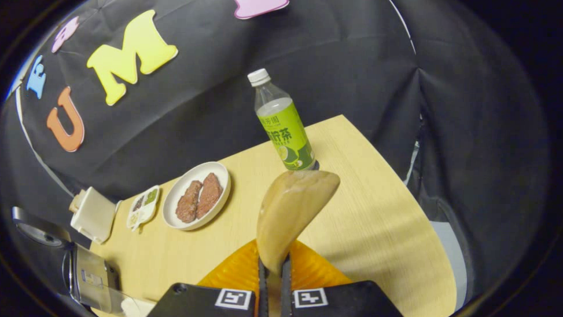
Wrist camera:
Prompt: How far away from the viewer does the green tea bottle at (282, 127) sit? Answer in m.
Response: 0.272 meters

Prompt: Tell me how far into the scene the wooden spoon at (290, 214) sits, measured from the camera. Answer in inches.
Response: 3.4 inches

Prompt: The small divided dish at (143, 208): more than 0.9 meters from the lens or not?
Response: No

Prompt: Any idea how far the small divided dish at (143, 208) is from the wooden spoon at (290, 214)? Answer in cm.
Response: 59.6 centimeters

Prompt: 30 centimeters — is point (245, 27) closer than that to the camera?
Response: No

